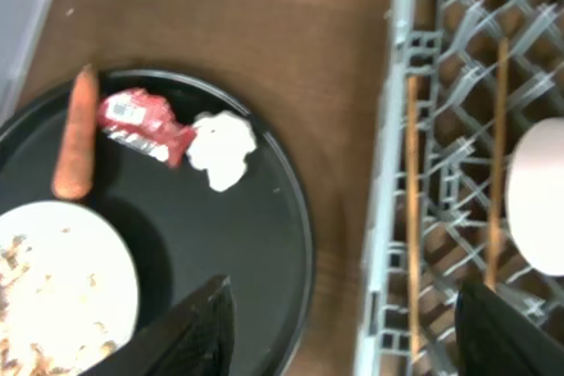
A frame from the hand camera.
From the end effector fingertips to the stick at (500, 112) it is three hundred twenty-three millimetres.
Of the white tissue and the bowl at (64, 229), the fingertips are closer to the white tissue.
